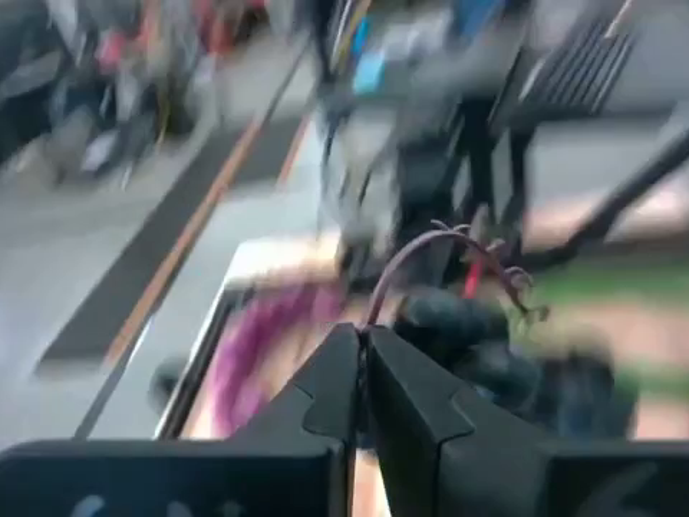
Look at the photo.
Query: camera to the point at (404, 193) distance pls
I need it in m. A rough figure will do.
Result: approx. 0.47 m
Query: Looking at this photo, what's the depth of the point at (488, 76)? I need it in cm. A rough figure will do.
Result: approx. 95 cm
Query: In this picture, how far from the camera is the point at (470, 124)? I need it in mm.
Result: approx. 997 mm
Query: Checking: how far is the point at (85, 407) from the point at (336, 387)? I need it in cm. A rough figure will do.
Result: approx. 232 cm
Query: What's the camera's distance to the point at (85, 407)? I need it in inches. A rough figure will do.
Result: approx. 78 in
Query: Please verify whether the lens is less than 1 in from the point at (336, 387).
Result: no
